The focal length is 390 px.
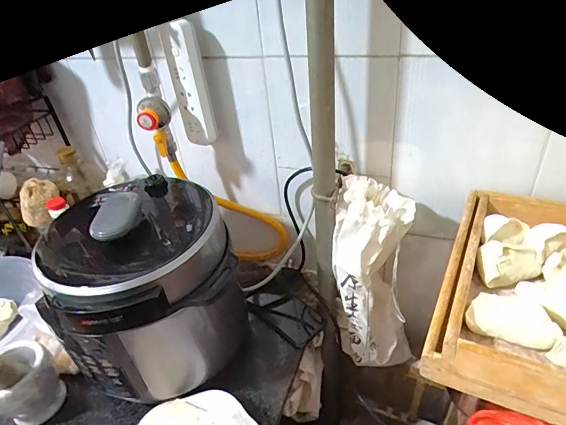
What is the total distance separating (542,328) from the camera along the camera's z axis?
37.4cm

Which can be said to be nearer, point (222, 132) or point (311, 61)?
point (311, 61)

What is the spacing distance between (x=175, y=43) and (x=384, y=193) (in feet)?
1.278

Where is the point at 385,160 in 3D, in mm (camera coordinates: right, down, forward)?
(164, -82, 626)

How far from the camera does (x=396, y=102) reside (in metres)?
0.571

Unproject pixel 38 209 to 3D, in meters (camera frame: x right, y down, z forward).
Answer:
(-0.452, -0.006, 0.726)

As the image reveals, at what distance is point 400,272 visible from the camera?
0.848 metres

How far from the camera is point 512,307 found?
393mm

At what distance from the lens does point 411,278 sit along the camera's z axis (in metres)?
0.848

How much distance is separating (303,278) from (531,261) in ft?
1.382

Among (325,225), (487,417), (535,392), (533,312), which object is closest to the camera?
(535,392)

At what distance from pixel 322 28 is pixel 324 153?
16.3 cm

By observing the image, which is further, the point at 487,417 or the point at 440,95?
the point at 440,95

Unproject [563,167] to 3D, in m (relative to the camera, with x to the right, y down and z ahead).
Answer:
(0.393, -0.062, 0.551)

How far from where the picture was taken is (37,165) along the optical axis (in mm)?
876

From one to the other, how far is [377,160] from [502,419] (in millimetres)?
380

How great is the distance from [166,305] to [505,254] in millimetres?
411

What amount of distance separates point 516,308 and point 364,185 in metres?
0.266

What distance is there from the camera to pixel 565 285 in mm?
416

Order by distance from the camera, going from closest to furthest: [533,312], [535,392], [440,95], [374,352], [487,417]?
[535,392]
[533,312]
[487,417]
[440,95]
[374,352]

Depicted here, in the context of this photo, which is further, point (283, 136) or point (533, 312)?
point (283, 136)

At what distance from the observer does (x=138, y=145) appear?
2.355 ft

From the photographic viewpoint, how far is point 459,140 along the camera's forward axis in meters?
0.616
